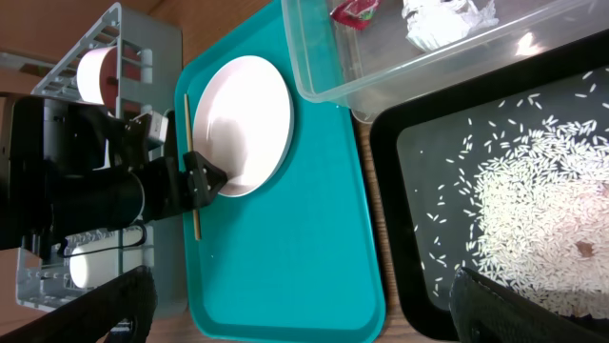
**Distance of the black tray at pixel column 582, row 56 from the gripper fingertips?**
~243 millimeters.

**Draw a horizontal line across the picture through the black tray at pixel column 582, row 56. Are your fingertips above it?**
No.

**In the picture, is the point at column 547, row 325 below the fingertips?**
Yes.

